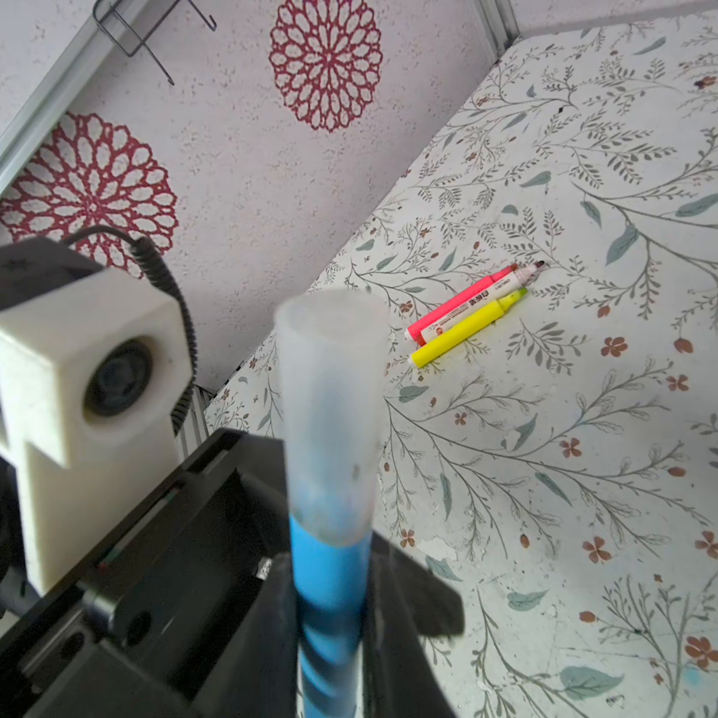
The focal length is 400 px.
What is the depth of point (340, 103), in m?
0.596
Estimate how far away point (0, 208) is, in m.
0.490
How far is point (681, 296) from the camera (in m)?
0.287
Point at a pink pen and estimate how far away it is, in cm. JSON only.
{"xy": [482, 283], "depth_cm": 38.9}
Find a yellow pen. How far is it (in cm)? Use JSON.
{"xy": [478, 321], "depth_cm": 37.4}
